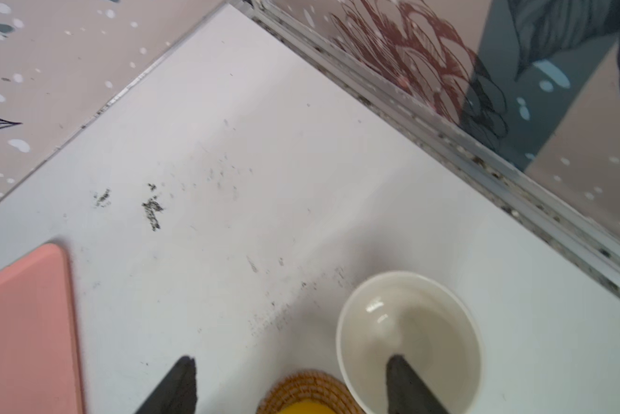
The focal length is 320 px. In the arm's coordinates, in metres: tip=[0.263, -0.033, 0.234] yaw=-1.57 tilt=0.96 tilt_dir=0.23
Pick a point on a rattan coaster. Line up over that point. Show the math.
Rattan coaster: pixel (306, 385)
Where the gripper would land: (364, 359)
Error right in the picture ~ -0.053 m
Error up in the picture ~ -0.020 m
Picture right, in the arm's axes = (cos(yaw), sin(yaw)) = (cos(-1.57), sin(-1.57)) = (0.001, -1.000)
Picture up, in the arm's axes = (-sin(yaw), cos(yaw)) = (1.000, 0.001)
Move = error right * picture right + error up * picture up = -0.053 * (0.001, -1.000) + (-0.020) * (1.000, 0.001) = (-0.020, 0.053) m
Goal = tip + move = (0.263, -0.033) + (-0.020, 0.053) = (0.243, 0.020) m
Length of the move = sqrt((-0.020)**2 + 0.053**2) = 0.057 m
Lined up before moving (within 0.02 m)? 0.057 >= 0.02, so no
